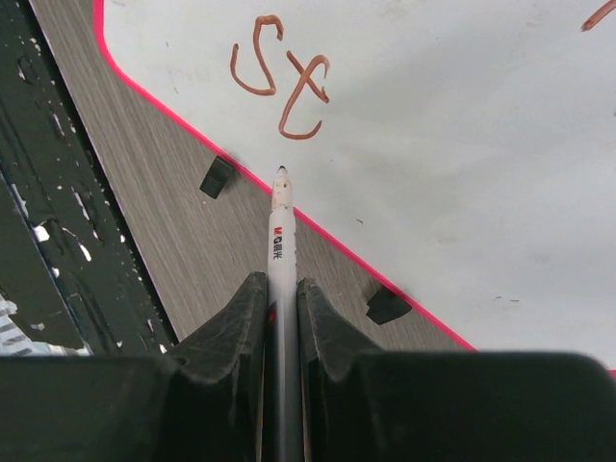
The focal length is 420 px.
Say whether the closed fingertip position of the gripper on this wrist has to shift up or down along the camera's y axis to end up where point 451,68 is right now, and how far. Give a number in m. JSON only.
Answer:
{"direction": "up", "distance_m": 0.080}

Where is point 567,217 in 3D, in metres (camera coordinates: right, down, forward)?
(0.108, -0.006, 0.177)

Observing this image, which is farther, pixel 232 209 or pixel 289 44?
pixel 232 209

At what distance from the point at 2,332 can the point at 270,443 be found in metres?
0.303

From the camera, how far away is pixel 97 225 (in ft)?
0.950

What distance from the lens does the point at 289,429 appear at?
9.4 cm

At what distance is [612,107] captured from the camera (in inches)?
5.51

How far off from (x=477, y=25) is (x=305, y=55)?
0.071 metres

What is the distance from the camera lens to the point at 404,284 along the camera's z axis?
268 mm

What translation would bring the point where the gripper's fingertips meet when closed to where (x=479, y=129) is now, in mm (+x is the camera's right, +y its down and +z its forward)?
(77, -60, 19)

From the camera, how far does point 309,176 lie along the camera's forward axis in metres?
0.238

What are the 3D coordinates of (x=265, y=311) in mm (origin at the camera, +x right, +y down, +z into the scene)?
(-13, 24, 123)

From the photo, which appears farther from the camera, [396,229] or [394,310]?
[394,310]

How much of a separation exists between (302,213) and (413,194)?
79 millimetres

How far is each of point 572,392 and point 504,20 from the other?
13.9 cm

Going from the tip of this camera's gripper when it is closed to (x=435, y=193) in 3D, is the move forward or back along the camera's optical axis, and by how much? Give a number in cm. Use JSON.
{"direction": "forward", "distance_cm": 5.4}

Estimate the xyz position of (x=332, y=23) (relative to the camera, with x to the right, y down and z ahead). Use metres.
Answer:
(0.010, -0.082, 0.166)

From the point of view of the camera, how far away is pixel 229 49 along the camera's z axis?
199 mm

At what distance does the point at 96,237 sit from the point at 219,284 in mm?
94

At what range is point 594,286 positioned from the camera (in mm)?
196

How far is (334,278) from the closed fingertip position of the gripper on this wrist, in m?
0.154

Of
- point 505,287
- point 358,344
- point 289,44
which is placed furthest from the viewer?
point 505,287

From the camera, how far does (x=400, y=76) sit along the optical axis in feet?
0.551

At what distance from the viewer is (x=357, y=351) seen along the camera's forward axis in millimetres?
82

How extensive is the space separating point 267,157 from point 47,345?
0.727 feet

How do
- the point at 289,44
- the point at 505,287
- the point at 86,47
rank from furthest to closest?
the point at 86,47 → the point at 505,287 → the point at 289,44

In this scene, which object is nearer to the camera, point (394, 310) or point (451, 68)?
point (451, 68)
